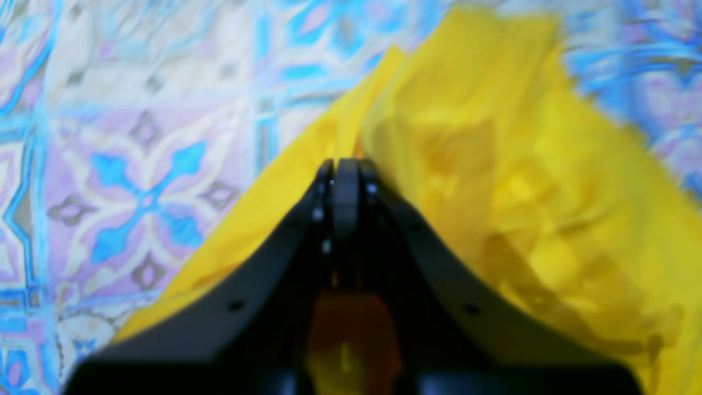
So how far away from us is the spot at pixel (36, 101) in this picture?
126 mm
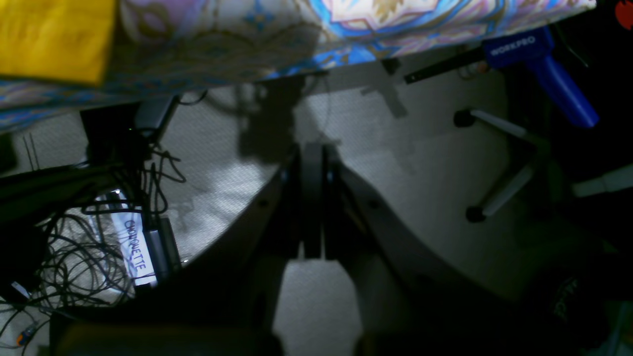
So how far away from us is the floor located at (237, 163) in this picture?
844 mm
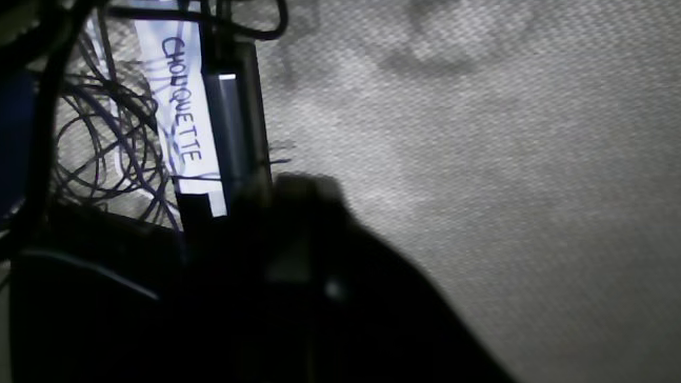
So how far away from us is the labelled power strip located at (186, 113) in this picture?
644 mm
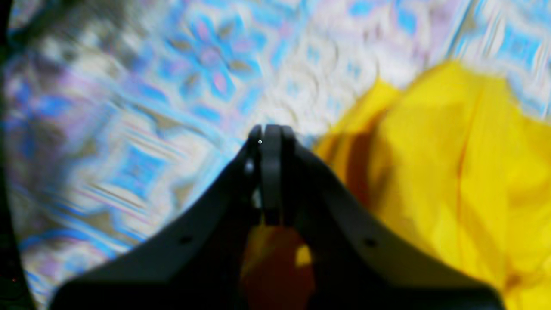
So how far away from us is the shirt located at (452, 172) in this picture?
138 mm
